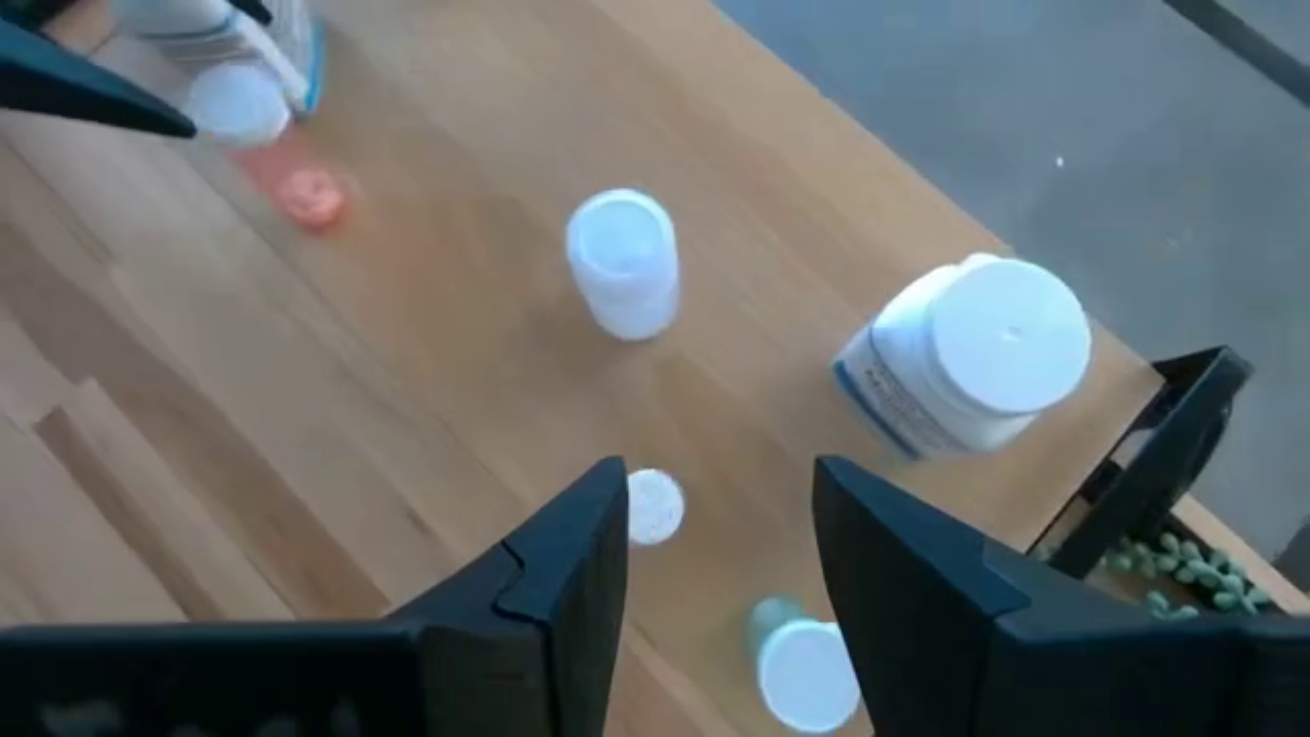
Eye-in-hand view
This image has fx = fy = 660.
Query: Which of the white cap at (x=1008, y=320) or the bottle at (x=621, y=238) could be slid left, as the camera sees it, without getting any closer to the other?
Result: the bottle
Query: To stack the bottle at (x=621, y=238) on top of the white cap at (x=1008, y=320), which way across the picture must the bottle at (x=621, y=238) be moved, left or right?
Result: right
